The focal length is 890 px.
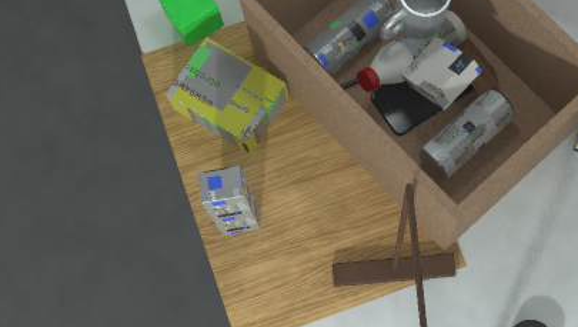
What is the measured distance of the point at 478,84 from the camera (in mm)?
1174

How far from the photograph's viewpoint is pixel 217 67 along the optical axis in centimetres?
120.5

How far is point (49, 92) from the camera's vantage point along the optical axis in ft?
6.468

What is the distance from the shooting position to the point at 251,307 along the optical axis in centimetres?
116.5

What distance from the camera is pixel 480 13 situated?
119.0 centimetres

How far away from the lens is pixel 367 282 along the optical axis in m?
1.152

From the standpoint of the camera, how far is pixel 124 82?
1965 mm

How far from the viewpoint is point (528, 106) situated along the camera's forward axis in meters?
1.214

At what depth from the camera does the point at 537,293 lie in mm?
1141
